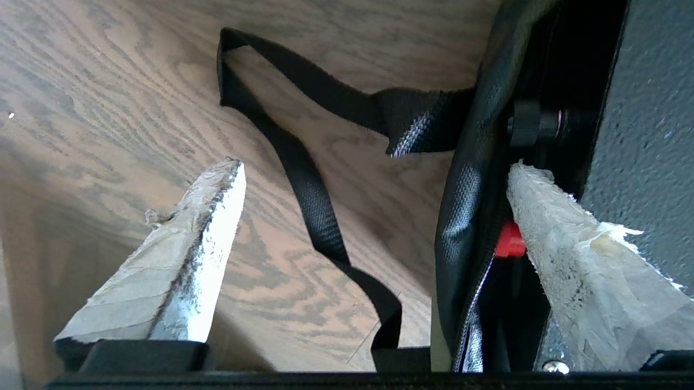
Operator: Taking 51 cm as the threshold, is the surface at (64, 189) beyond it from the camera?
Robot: No.
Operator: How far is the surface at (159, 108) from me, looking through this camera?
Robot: About 29.4 cm.
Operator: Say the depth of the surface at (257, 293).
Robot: About 36.9 cm.
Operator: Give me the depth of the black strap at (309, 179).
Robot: About 28.6 cm.
